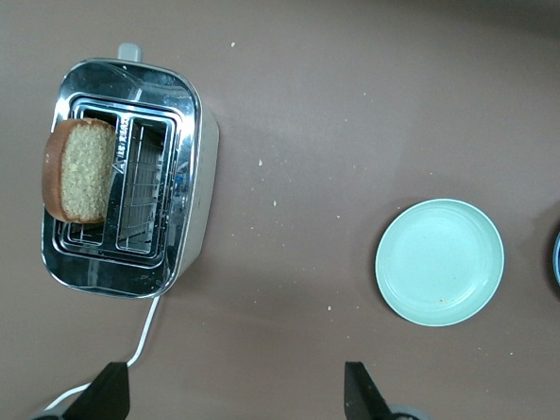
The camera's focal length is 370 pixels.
[request] Looking down the gripper's axis, how far ahead of the tips is the toaster, in centimeters?
[reply] 24.0 cm.
[request] Which way and how far, horizontally and vertically, to line the fingers up with the toaster, in centimeters?
[reply] Left 13.1 cm / up 9.8 cm.
